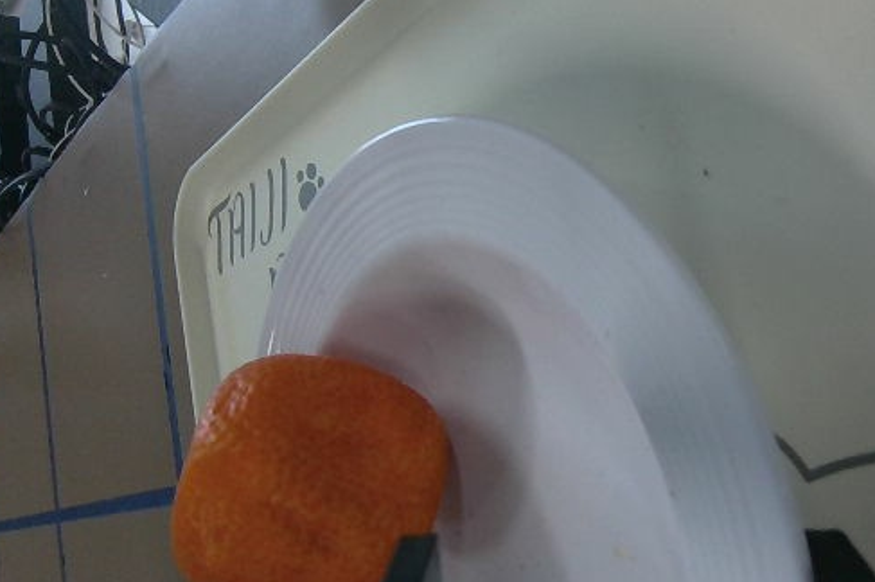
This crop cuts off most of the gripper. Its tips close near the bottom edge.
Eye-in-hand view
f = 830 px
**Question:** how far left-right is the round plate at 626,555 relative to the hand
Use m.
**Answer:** 0.005 m right

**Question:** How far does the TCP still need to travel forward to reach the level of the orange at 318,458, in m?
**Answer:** Roughly 0.040 m

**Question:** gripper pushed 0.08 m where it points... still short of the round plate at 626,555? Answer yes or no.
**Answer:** No

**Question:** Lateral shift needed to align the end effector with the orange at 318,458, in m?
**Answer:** 0.069 m left

